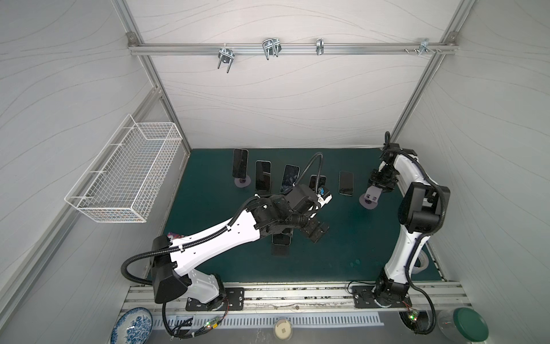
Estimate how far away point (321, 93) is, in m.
0.990
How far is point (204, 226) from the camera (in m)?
0.453
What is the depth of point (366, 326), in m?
0.710
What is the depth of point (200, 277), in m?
0.554
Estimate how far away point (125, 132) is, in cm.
73.8
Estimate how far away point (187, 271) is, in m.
0.416
